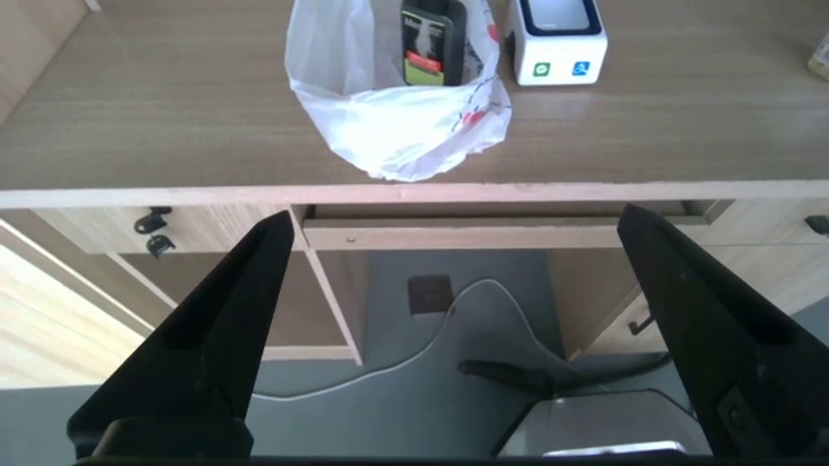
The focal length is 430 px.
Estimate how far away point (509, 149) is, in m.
0.438
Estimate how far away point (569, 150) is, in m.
0.438
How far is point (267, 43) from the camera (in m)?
0.545
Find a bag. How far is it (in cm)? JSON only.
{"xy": [387, 117], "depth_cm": 36.1}
